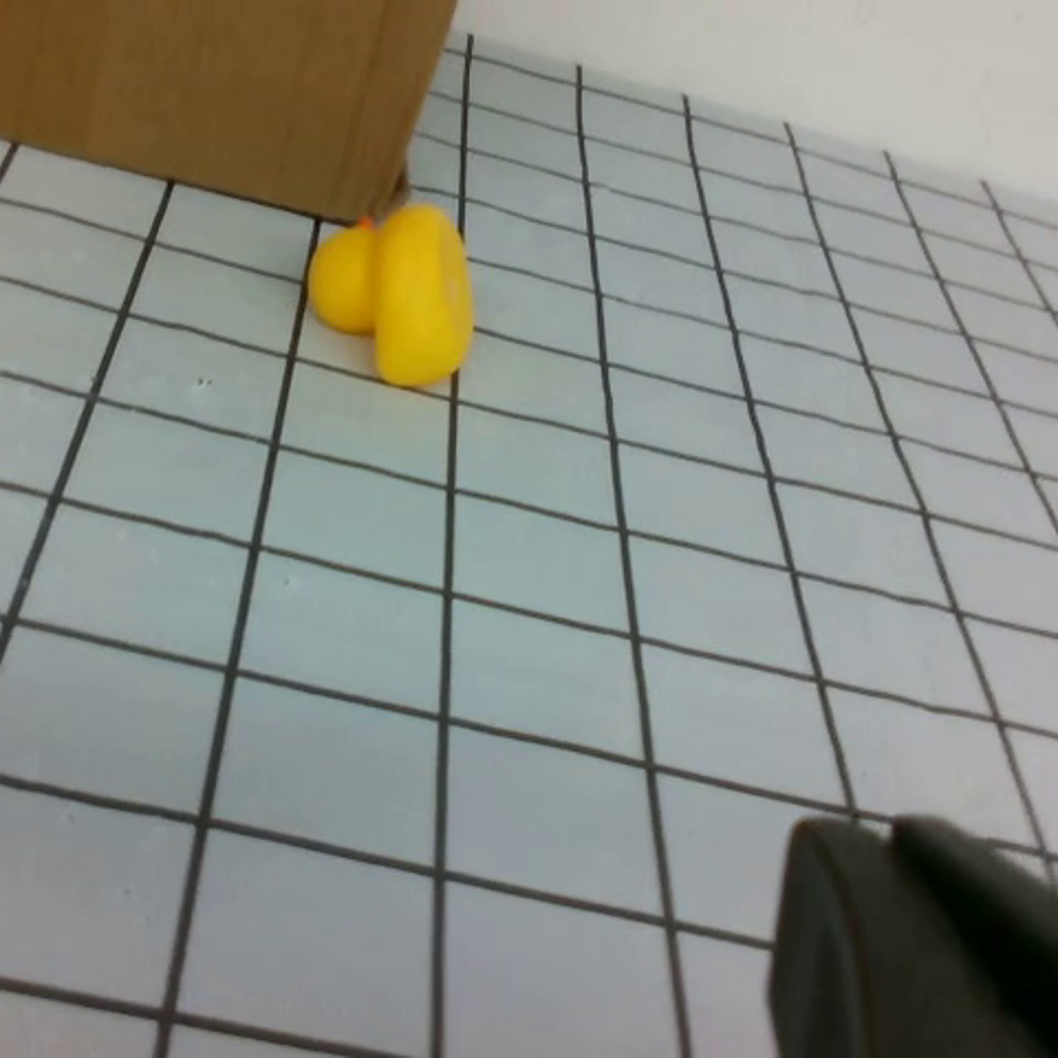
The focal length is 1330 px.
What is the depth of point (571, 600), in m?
0.336
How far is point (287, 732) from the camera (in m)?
0.283
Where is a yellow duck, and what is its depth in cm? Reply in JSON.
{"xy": [393, 281], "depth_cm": 36.4}
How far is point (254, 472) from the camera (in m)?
0.339
